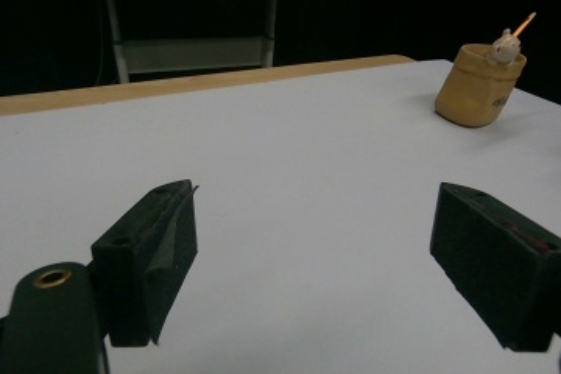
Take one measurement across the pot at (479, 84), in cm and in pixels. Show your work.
True size ~ 7.0 cm
Edge pixels: (458, 50), (516, 78)
Size in the image = sqrt((516 - 458)**2 + (78 - 50)**2) = 64 px
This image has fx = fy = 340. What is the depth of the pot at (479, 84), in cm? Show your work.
Depth = focal length * true size / size in the image = 340 * 7.0 / 64 = 37.2 cm
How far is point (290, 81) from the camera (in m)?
0.477
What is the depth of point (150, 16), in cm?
150.5
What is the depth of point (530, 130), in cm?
42.3
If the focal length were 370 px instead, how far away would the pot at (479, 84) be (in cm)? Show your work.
Depth = focal length * true size / size in the image = 370 * 7.0 / 64 = 40.5 cm
